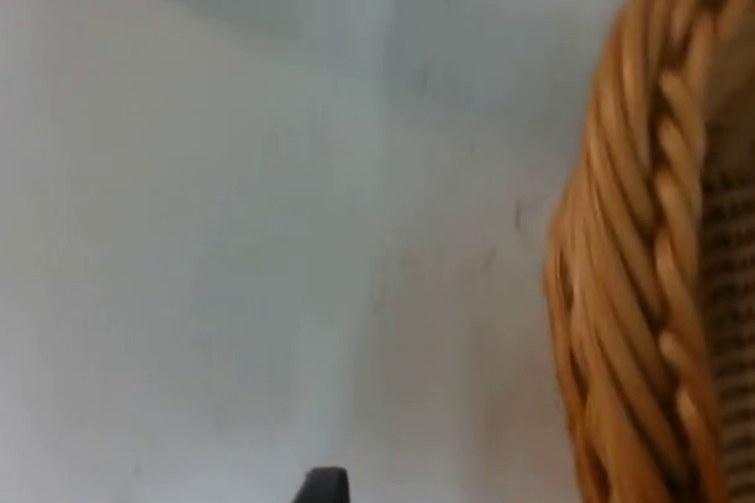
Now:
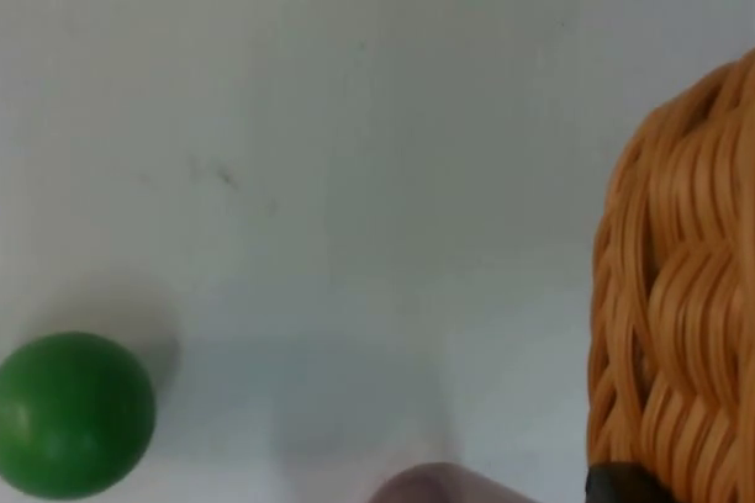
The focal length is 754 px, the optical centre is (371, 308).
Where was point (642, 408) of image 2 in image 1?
moved
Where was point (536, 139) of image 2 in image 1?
out of view
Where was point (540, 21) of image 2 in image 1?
out of view
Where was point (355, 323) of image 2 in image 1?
out of view
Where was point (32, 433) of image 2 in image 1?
out of view
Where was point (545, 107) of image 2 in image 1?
out of view
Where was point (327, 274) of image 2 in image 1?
out of view
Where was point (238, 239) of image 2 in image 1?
out of view
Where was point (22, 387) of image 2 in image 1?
out of view
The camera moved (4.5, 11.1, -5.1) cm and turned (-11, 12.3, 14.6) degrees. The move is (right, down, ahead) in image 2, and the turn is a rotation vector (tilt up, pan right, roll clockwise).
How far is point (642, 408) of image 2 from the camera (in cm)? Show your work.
Match in image 1: it moved, so can't triangulate
Depth ≈ 12.5 cm
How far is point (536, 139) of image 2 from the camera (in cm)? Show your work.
Match in image 1: out of view, so can't triangulate
Depth ≈ 29.4 cm
